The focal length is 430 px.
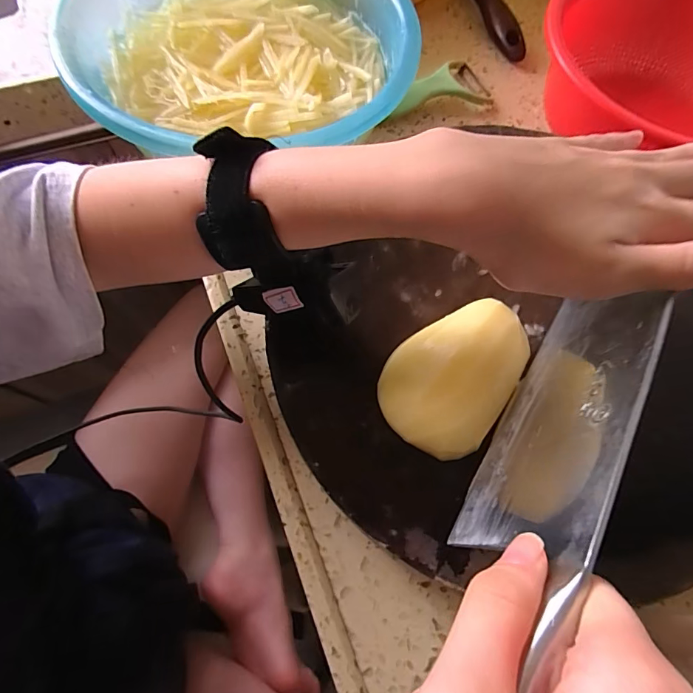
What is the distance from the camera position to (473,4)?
461 mm

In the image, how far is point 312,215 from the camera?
173 mm

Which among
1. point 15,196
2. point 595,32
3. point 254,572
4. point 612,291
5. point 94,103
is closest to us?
point 612,291

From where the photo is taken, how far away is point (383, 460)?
243 mm

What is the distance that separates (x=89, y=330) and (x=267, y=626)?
437 mm

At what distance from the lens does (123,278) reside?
0.24 meters

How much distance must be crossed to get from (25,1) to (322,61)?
82.2 cm

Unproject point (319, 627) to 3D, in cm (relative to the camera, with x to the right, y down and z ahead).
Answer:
(-1.6, 16.2, 24.6)

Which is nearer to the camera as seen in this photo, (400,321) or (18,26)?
(400,321)

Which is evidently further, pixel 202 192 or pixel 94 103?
pixel 94 103

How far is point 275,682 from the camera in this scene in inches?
19.60

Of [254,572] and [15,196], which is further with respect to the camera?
[254,572]

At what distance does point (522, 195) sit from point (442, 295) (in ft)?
0.45

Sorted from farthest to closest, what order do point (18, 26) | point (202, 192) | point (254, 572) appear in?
point (18, 26) > point (254, 572) > point (202, 192)

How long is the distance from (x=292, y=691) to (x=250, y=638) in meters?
0.07

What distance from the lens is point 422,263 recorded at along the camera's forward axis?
0.30m

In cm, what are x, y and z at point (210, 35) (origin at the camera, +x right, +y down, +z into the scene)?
(-11.0, -25.1, 34.5)

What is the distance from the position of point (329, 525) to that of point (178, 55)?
1.213 feet

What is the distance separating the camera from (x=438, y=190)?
0.15m

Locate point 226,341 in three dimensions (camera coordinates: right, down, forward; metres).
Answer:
(-0.086, -0.003, 0.307)

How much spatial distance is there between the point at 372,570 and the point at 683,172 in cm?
25.8

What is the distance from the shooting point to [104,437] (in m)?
0.51

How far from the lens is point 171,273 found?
238 millimetres
